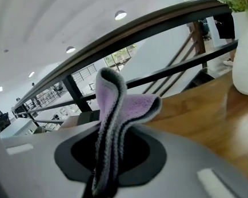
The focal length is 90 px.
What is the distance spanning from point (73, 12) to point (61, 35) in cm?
182.2

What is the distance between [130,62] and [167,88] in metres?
1.051

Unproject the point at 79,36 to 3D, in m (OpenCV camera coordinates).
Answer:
(-3.118, -4.345, 4.619)

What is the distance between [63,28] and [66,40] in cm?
114.7

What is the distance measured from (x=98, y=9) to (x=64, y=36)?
276.0 centimetres

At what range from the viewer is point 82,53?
0.348 m

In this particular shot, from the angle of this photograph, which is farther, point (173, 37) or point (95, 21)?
point (95, 21)

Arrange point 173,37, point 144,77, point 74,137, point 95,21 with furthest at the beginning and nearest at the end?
point 95,21 > point 173,37 > point 144,77 > point 74,137

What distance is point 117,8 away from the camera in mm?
3323

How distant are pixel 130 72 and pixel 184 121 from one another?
1814 millimetres

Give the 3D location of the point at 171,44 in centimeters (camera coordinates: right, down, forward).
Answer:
(115.2, -120.2, 164.5)

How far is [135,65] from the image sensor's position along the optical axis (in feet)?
6.211

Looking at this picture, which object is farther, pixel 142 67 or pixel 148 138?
pixel 142 67

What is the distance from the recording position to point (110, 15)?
3.741 meters

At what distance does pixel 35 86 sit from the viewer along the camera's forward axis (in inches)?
21.51

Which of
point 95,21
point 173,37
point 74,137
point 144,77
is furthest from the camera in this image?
point 95,21

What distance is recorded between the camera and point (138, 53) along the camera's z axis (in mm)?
1824

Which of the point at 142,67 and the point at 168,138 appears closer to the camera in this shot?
the point at 168,138

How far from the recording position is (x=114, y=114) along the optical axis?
0.288 ft

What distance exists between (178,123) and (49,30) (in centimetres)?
602.1

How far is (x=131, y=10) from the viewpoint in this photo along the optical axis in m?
3.469

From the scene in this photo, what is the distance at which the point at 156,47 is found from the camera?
171.9 cm

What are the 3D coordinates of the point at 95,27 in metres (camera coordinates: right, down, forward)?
(-1.861, -4.828, 4.430)
